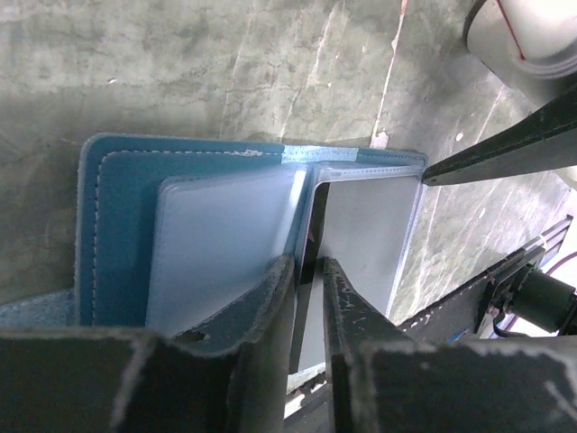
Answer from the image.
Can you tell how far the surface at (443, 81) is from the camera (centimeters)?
18.2 centimetres

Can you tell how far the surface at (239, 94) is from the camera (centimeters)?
11.3 centimetres

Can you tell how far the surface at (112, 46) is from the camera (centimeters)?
8.8 centimetres

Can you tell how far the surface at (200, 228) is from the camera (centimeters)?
11.5 centimetres

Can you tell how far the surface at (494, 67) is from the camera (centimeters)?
17.1 centimetres

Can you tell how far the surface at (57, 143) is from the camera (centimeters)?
8.8 centimetres

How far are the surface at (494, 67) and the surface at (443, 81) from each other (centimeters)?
2.3 centimetres

